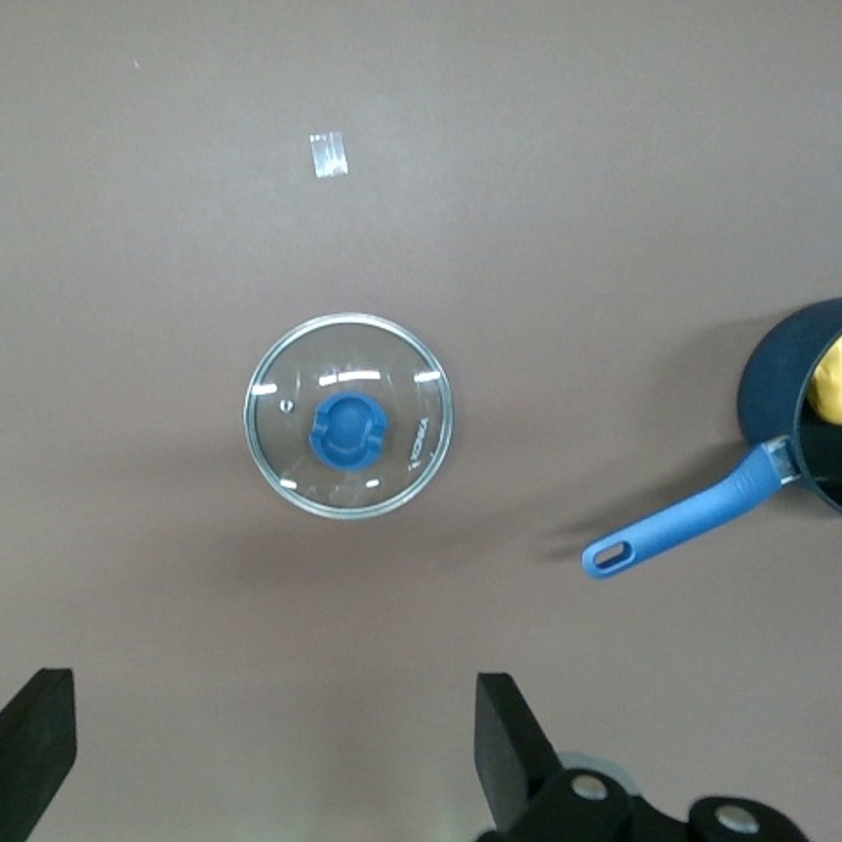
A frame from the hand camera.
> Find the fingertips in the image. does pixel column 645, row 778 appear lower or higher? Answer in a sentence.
In the image, pixel column 645, row 778 appears lower than the fingertips.
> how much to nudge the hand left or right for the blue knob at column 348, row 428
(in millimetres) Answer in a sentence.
The left-right offset of the blue knob at column 348, row 428 with respect to the end effector is 30 millimetres to the right.
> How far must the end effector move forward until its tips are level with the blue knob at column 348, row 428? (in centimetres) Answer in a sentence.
Measured along the approach axis, the fingertips are short of the blue knob at column 348, row 428 by 36.0 centimetres.
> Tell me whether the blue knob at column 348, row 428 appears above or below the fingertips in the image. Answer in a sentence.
The blue knob at column 348, row 428 appears above the fingertips in the image.
